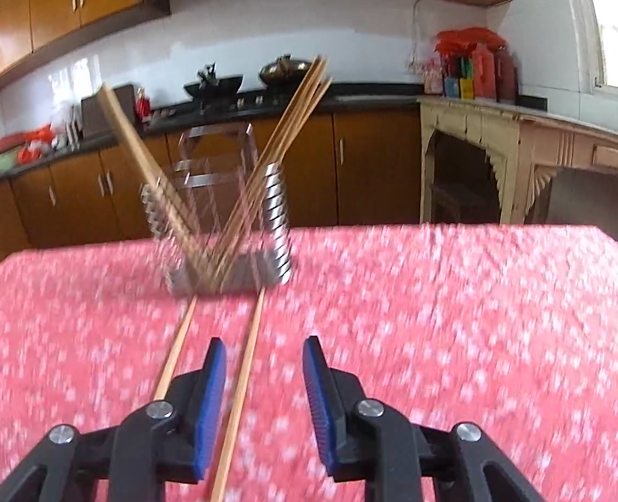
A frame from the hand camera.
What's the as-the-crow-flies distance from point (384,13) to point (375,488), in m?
About 2.16 m, straight-line.
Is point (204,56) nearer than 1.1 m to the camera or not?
no
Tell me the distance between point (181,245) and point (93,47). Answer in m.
Just about 2.19 m.
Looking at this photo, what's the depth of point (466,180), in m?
Around 1.30 m.
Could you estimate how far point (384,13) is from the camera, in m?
1.57 m, roughly.
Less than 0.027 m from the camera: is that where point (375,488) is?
no
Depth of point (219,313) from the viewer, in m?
Roughly 0.32 m from the viewpoint.
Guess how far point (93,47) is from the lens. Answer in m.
About 1.51 m from the camera.
